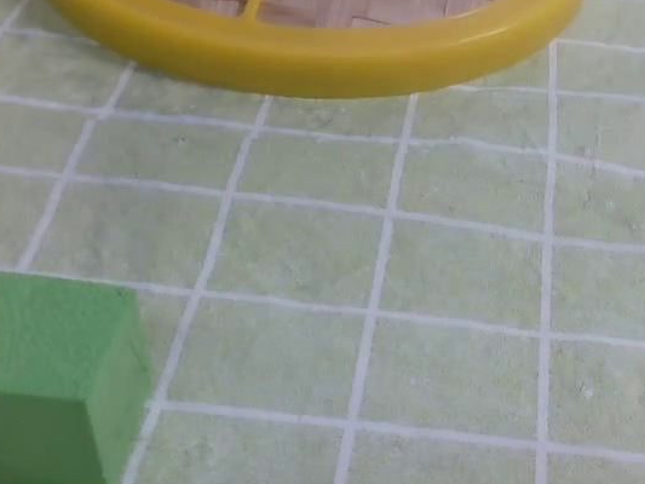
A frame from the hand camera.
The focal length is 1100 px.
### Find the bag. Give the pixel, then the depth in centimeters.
I can't spot any bag.

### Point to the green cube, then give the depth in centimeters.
(42, 381), 23.7 cm

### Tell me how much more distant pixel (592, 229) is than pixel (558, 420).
Relative to the camera, pixel (592, 229) is deeper than pixel (558, 420) by 5.7 cm.

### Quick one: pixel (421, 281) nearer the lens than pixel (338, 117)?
yes

